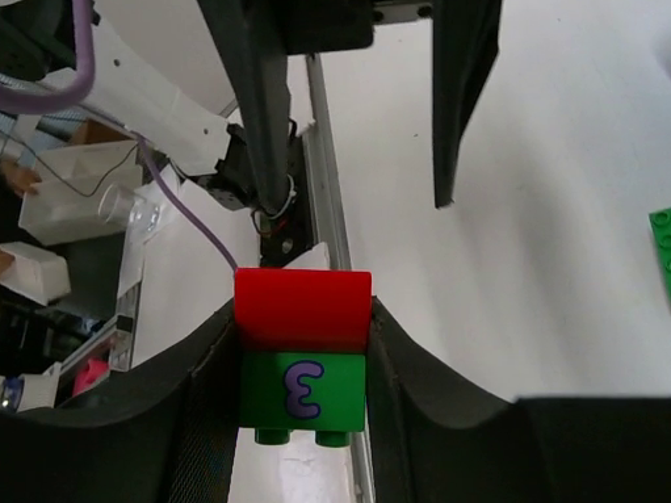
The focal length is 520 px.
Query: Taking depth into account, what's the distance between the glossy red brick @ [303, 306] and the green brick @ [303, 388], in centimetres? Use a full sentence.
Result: Going straight from the glossy red brick @ [303, 306] to the green brick @ [303, 388] covers 2.1 centimetres.
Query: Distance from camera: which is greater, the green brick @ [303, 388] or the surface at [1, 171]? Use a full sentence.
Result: When the green brick @ [303, 388] and the surface at [1, 171] are compared by camera distance, the farther is the surface at [1, 171].
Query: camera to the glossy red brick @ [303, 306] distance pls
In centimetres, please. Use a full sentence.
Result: The camera sees the glossy red brick @ [303, 306] at a depth of 12.0 centimetres.
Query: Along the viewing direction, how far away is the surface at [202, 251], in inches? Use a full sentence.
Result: The camera sees the surface at [202, 251] at a depth of 33.7 inches.
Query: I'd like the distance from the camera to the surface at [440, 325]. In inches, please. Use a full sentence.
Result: The range from the camera to the surface at [440, 325] is 18.3 inches.
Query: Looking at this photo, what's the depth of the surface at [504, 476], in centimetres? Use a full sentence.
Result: The estimated depth of the surface at [504, 476] from the camera is 4.0 centimetres.
